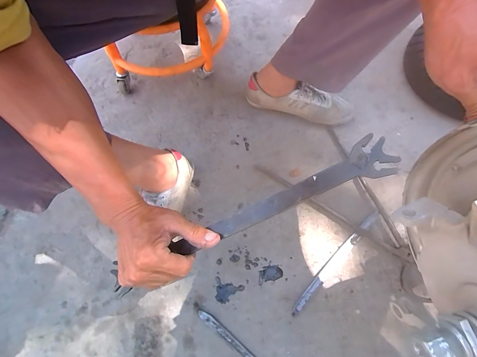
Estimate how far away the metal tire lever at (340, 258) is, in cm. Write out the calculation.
Endpoints: (377, 212), (292, 314)
Physical size ~ 28.1 cm
Size in pixels = sqrt((377 - 292)**2 + (314 - 212)**2) = 133 px
Focal length ~ 250 px
Distance = focal length * physical size / size in pixels = 250 * 28.1 / 133 = 52.8 cm
